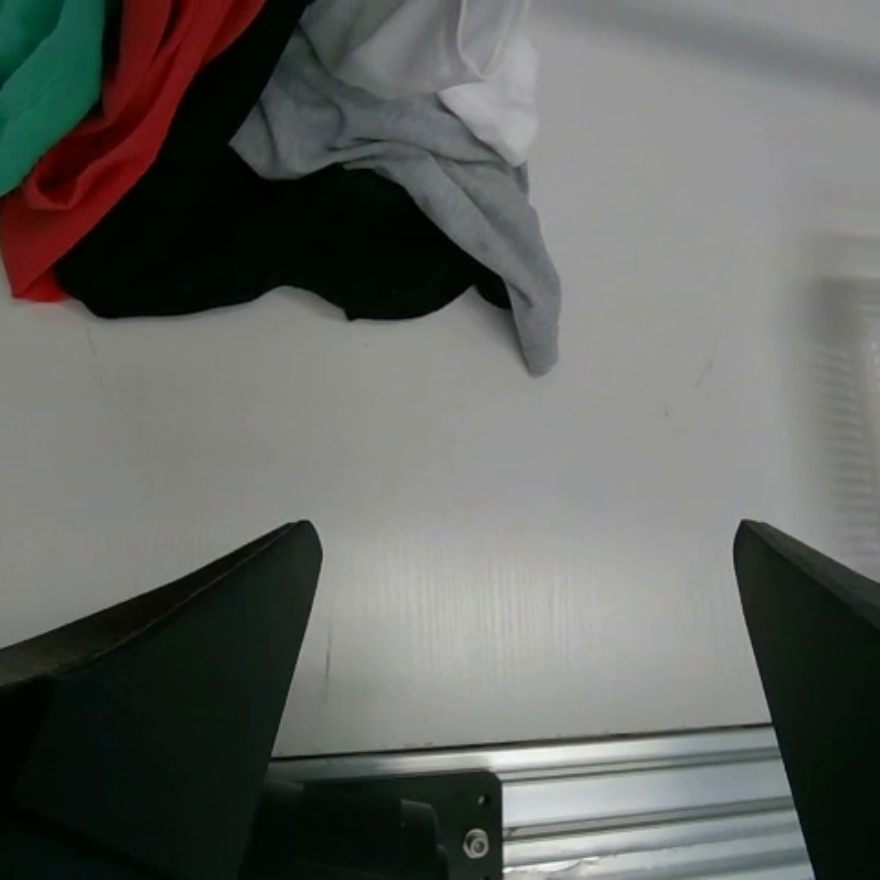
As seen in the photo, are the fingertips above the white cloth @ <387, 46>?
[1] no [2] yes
1
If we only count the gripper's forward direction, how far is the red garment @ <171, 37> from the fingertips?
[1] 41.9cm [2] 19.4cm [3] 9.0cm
2
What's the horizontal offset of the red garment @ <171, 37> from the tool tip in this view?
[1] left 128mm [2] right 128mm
1
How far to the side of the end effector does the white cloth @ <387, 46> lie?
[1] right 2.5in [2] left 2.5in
2
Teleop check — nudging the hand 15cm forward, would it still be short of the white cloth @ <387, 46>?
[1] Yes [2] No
1
